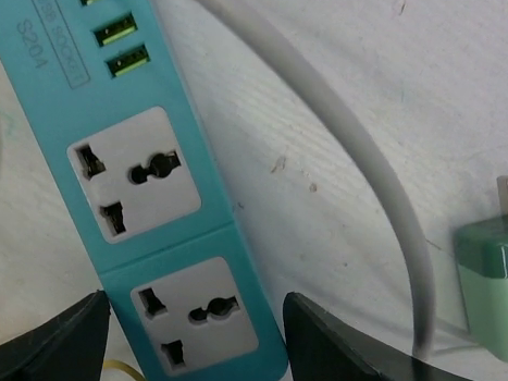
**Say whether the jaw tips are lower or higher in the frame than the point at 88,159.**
lower

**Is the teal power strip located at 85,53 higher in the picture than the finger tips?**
yes

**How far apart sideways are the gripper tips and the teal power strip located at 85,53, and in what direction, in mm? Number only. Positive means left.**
32

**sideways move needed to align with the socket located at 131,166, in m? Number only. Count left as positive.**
0.019

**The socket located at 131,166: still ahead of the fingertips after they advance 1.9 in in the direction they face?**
no

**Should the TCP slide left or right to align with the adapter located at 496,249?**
right

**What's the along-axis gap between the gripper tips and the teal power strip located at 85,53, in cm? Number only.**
4.3

